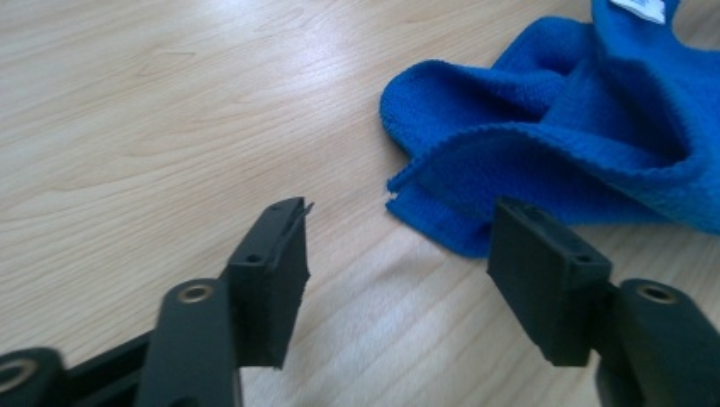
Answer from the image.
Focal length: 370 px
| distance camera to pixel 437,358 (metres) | 0.12 |
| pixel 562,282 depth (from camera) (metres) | 0.07 |
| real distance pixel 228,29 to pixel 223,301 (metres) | 0.20 |
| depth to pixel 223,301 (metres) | 0.07 |
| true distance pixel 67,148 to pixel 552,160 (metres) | 0.20 |
